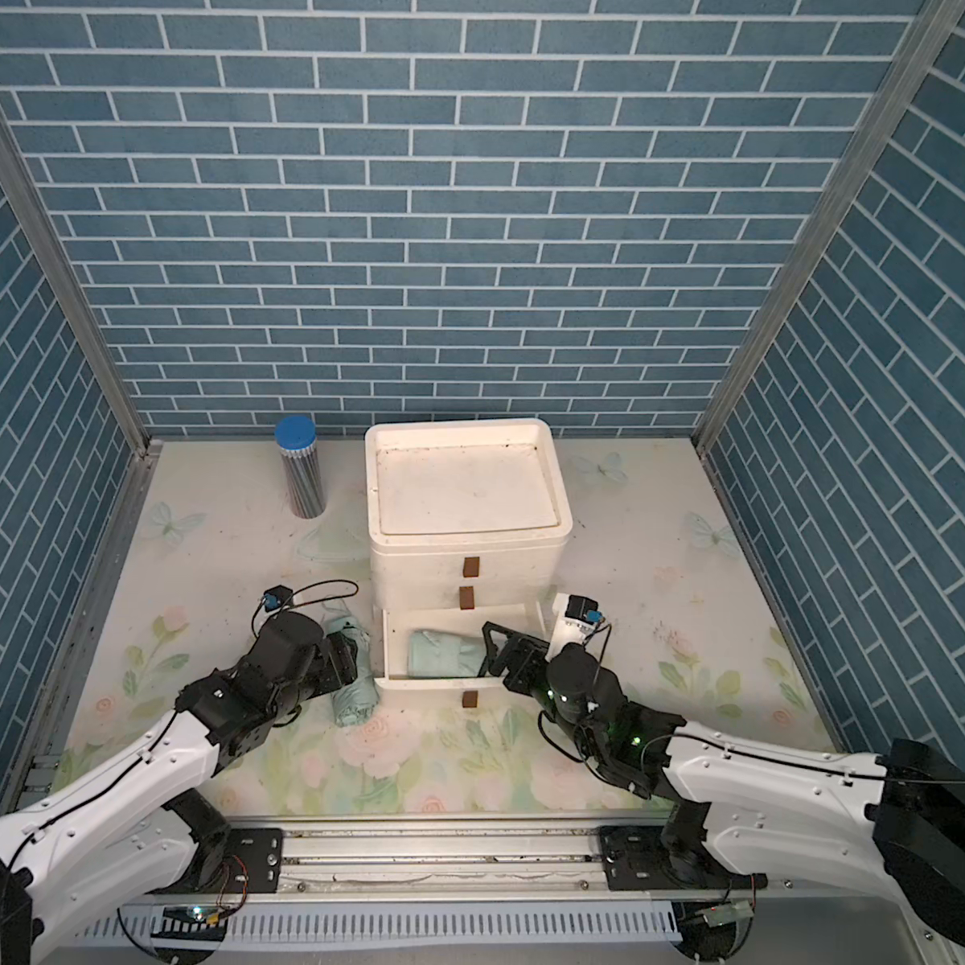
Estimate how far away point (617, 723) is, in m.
0.64
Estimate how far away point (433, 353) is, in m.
1.11
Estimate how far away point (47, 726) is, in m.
0.89
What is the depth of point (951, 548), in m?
0.72
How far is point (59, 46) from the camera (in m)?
0.74
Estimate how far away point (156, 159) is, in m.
0.85
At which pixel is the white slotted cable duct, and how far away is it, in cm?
(590, 923), 71.6 cm
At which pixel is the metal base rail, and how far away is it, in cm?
(324, 862), 76.7 cm
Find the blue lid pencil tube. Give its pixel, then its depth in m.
(295, 436), 0.961 m
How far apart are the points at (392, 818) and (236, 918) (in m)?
0.22
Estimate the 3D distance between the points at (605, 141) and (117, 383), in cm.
92.9
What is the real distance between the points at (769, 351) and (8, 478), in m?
1.27
